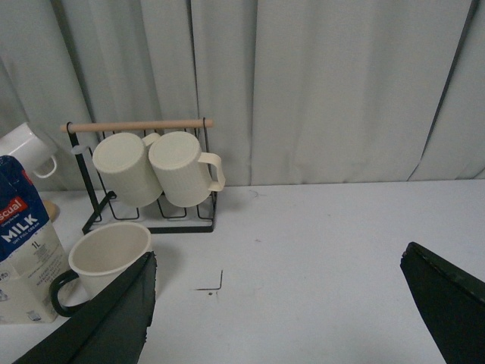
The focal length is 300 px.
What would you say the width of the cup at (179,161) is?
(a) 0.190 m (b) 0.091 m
(b) 0.091 m
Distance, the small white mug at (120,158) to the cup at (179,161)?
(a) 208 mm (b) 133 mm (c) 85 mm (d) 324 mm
(c) 85 mm
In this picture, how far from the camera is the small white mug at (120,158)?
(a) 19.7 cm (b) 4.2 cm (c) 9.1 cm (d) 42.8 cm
(d) 42.8 cm
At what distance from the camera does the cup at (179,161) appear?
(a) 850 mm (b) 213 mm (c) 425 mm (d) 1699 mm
(c) 425 mm
